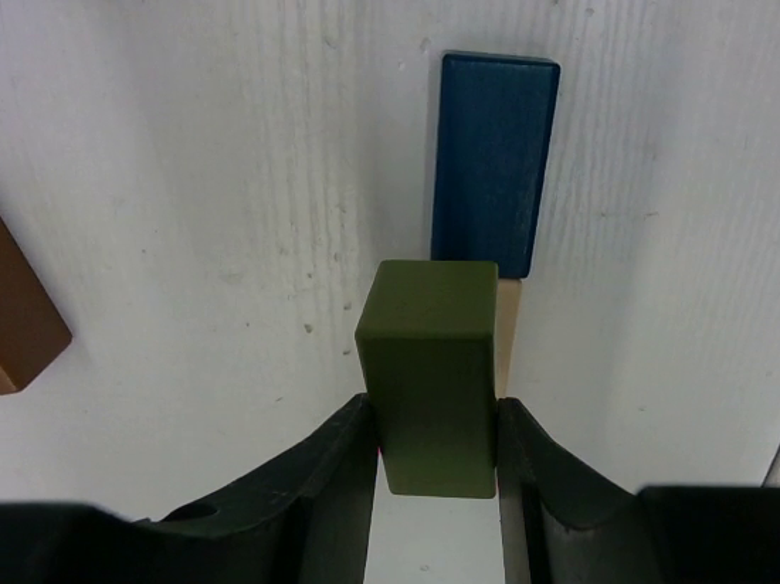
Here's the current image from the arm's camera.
(1) To reach the olive green block at 427,322 in this image, which way should the dark blue block at 497,112 go vertically?
Solution: down
(2) When the olive green block at 427,322 is moved to the brown block at 36,333, does it go right or left in the photo?
Solution: left
(3) Is the olive green block at 427,322 narrow enough to fit between fingers with a 1 centimetre opening?
Solution: no
(4) Where the dark blue block at 497,112 is the reference, is the brown block at 36,333 right or left of it in the photo?
Solution: left
(5) Which way does the dark blue block at 497,112 have to go in the picture to reach the brown block at 36,333? Up or down?
Solution: down
